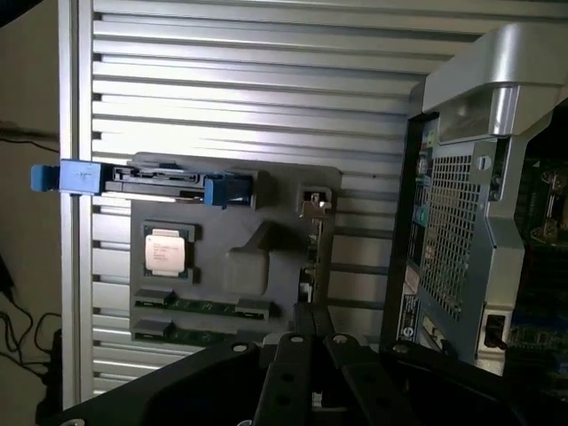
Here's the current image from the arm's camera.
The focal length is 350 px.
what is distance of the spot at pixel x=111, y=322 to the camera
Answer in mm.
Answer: 401 mm.
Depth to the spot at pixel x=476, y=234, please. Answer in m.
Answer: 0.215 m.
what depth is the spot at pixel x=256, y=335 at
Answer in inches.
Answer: 15.0 in.
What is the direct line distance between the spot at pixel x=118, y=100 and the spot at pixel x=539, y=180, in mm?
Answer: 428 mm.
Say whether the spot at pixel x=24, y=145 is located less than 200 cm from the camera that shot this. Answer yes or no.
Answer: Yes.
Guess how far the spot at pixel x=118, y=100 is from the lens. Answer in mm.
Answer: 368 mm.
